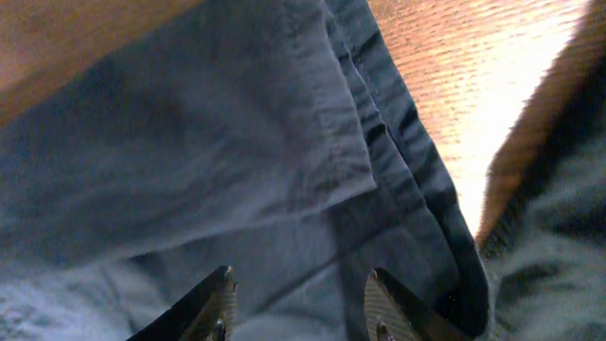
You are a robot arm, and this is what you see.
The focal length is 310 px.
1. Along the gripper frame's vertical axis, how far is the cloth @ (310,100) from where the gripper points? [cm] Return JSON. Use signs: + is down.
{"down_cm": -4.3}
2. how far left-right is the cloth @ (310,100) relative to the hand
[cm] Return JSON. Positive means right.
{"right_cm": 0.4}
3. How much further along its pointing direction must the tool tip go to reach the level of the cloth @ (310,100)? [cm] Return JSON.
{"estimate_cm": 6.2}
